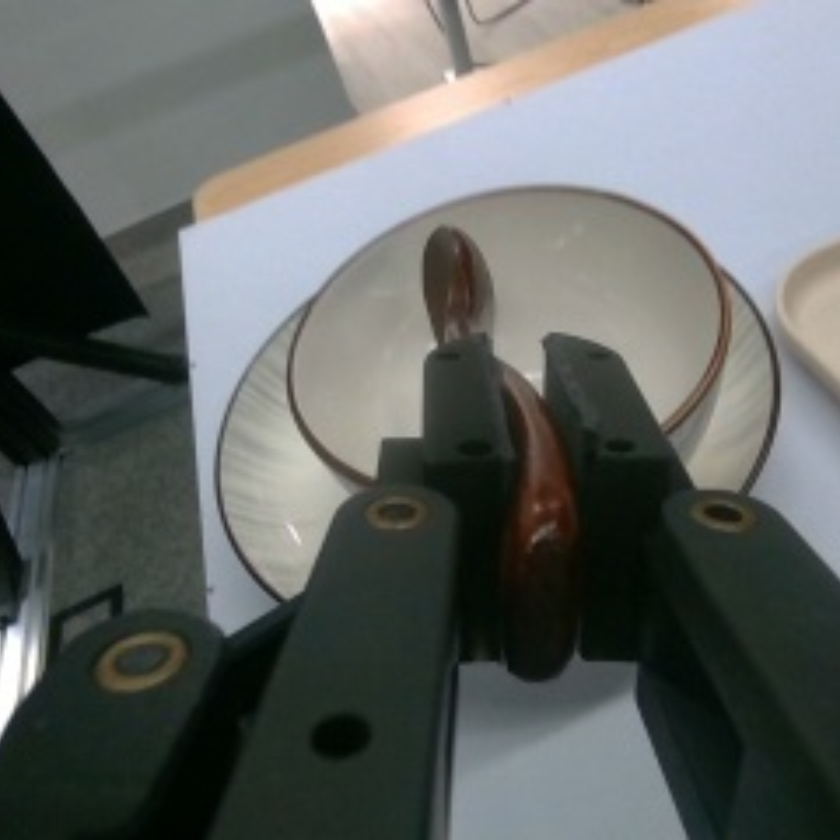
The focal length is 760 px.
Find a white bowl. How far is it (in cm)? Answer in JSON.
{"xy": [607, 274], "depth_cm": 22.9}
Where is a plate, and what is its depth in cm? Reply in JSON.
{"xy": [281, 491], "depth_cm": 24.7}
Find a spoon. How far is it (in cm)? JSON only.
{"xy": [540, 533], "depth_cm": 8.4}
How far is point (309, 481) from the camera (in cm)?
25.2
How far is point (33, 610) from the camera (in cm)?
114.5
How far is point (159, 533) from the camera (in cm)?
119.6
